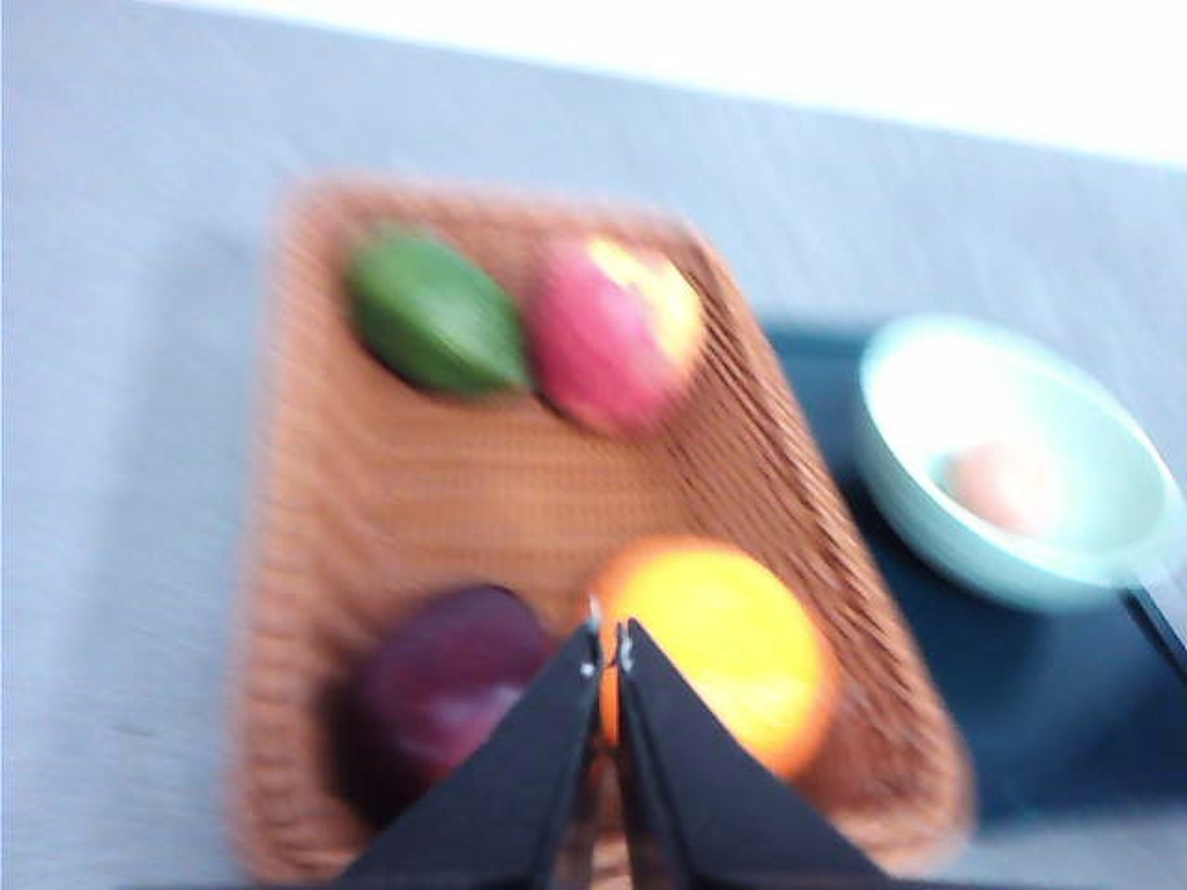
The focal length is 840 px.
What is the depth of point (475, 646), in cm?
22.7
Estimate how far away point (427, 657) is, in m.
0.223
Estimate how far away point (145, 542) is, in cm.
30.4
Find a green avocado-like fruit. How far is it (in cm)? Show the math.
Position in the image: (434, 316)
Opposite edges: (353, 258), (527, 385)
Apparent span = √((527 − 353)² + (385 − 258)²) = 215 px
Real span ≈ 8.8 cm
Distance = focal length × real span / apparent span = 840 × 8.8 / 215 = 34.4 cm
